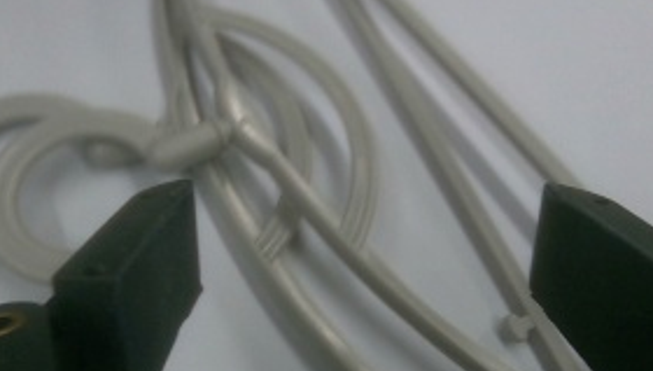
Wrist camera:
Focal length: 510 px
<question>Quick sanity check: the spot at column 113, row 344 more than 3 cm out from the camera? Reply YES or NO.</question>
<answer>YES</answer>
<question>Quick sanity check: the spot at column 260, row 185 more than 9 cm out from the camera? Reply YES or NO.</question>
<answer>YES</answer>
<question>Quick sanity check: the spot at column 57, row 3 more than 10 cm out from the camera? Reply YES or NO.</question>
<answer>YES</answer>
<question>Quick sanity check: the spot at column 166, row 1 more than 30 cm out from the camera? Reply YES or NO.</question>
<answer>NO</answer>
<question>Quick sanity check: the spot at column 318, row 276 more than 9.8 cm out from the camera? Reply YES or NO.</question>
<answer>YES</answer>
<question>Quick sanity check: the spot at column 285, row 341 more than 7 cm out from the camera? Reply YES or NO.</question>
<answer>YES</answer>
